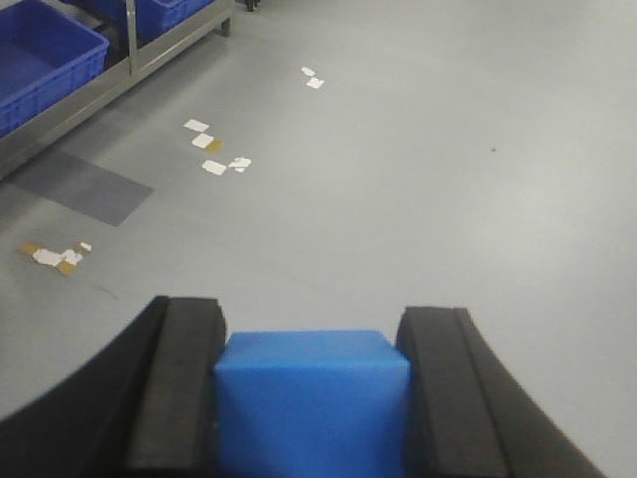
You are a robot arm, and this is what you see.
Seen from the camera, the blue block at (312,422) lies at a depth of 4.2 inches.
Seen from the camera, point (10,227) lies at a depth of 54.6 inches.
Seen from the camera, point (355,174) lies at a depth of 67.1 inches.
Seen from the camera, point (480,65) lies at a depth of 88.6 inches.
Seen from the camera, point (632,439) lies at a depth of 51.2 inches.
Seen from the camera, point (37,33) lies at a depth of 58.0 inches.
